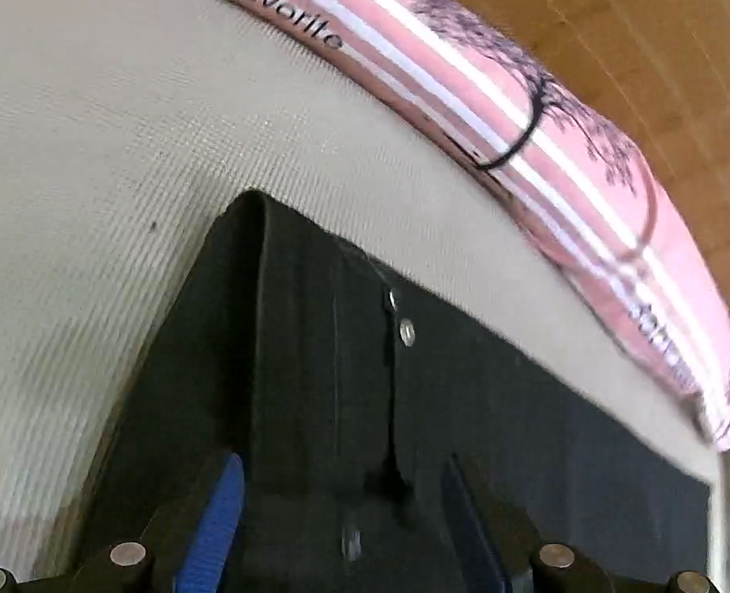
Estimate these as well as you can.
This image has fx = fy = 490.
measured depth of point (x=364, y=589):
0.15 meters
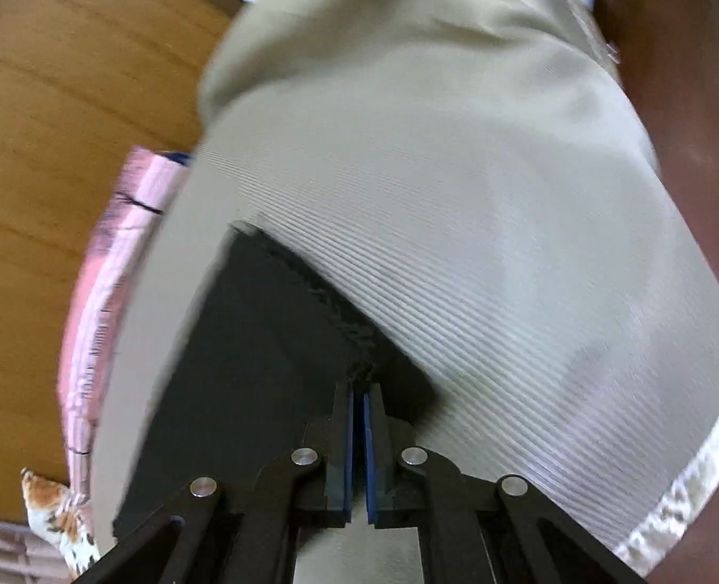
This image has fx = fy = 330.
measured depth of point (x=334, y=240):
0.18 meters
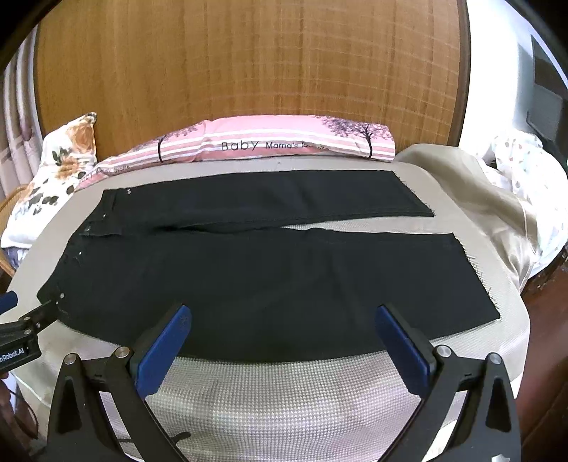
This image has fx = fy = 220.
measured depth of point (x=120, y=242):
0.31 meters
